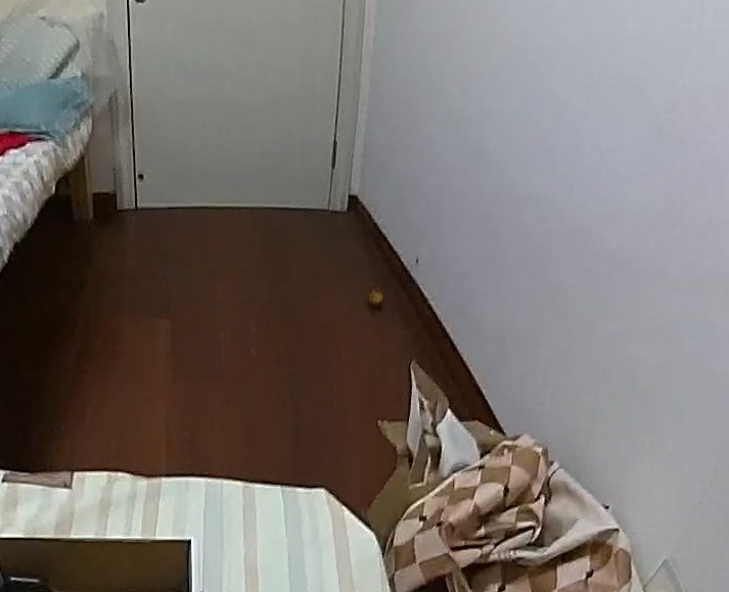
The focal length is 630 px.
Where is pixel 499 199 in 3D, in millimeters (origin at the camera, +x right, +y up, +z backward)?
(317, 228, -1433)

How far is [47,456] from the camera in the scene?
45.81 inches

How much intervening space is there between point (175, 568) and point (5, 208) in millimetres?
1054

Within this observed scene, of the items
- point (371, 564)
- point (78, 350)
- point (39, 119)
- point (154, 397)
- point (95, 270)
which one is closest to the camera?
point (371, 564)

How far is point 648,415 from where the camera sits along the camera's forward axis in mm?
912

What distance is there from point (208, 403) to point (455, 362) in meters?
0.658

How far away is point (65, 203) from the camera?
2316 millimetres

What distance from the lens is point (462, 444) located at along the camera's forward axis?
1100 mm

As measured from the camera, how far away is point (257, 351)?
164.4cm

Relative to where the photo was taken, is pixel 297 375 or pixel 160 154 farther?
pixel 160 154

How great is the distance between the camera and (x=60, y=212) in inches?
91.06

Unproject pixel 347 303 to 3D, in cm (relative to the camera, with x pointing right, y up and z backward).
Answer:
(-5.4, -2.3, -196.2)

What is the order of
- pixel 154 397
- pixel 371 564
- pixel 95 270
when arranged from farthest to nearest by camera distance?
pixel 95 270 → pixel 154 397 → pixel 371 564

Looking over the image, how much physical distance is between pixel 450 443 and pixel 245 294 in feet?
3.286

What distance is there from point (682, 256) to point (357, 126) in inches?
71.32

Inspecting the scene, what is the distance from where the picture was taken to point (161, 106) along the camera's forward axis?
2264 mm

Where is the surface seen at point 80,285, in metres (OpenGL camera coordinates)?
(-0.870, 0.054, -1.822)

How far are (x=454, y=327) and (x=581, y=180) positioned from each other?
0.665 metres

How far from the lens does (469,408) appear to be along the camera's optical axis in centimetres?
153.4

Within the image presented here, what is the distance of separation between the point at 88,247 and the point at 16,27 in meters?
0.875

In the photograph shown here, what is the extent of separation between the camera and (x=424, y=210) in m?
1.906

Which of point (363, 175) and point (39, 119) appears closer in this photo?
point (39, 119)

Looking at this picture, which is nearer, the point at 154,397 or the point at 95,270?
the point at 154,397
